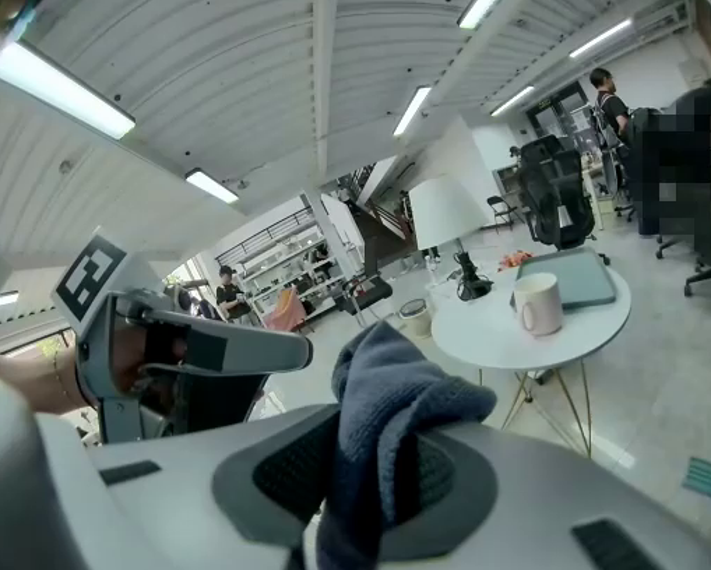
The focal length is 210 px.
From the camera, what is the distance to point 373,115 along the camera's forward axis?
2879mm

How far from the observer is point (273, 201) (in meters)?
4.15

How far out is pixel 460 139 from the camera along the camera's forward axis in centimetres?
382.2

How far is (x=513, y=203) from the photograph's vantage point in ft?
11.81

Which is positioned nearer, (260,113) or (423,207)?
(423,207)

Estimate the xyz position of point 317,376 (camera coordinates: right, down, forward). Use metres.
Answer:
(-0.424, 1.021, 2.207)

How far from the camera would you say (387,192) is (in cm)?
514.8

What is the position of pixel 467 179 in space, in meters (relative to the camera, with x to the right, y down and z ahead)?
(2.480, -2.385, 4.166)

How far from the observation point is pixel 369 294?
206.4 cm

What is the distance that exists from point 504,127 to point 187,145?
5.84 metres

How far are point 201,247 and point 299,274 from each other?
229.3 cm

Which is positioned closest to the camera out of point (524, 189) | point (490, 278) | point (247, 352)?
point (247, 352)

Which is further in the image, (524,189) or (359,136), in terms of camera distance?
(359,136)

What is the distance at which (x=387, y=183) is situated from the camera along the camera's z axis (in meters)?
5.07

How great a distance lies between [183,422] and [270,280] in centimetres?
419.7

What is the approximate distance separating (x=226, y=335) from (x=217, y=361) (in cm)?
1.6

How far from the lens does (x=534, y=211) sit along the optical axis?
1.33 metres
